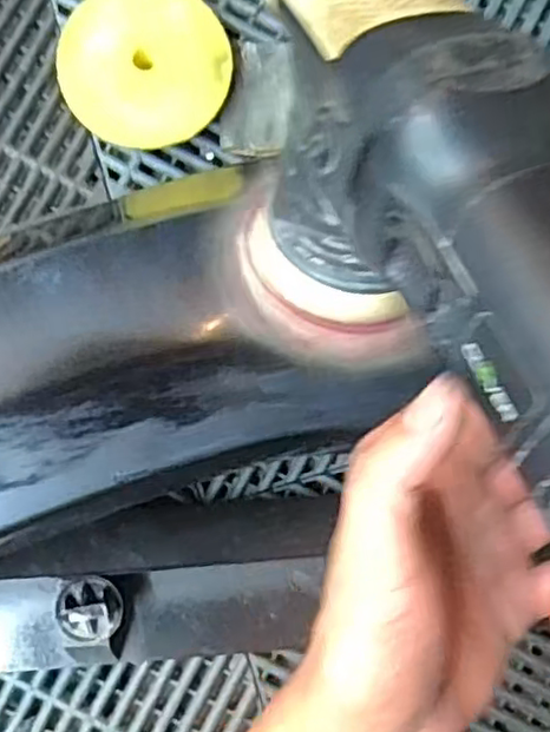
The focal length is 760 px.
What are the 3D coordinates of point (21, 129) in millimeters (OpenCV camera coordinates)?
(-158, -147, 484)

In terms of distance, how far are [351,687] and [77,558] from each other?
0.24 meters

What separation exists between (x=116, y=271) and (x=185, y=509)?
0.16 metres

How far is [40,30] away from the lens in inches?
19.49

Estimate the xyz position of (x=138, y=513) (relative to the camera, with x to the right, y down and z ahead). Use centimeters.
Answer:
(-8.0, 8.7, 44.0)

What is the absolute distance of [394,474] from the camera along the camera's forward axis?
0.21m

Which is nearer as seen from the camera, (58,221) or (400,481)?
(400,481)

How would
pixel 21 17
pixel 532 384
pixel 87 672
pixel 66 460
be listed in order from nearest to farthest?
1. pixel 532 384
2. pixel 66 460
3. pixel 87 672
4. pixel 21 17

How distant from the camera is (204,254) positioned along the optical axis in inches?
13.88

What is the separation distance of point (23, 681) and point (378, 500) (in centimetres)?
32.6

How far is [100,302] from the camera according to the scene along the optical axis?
350mm

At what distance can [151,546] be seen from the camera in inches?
16.72

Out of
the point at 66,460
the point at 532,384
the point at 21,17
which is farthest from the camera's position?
the point at 21,17

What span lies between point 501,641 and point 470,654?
0.01 meters

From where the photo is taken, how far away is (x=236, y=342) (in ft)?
1.11

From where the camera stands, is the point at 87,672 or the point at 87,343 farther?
the point at 87,672

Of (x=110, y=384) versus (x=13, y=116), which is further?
(x=13, y=116)

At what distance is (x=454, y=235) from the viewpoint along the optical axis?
217 millimetres

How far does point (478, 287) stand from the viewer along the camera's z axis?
0.688 ft

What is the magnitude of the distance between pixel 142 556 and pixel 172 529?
0.03 m

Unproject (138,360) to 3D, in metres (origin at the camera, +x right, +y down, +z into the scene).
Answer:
(-0.061, -0.002, 0.340)

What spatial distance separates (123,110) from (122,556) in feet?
0.86

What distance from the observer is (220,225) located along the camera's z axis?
35.4 cm
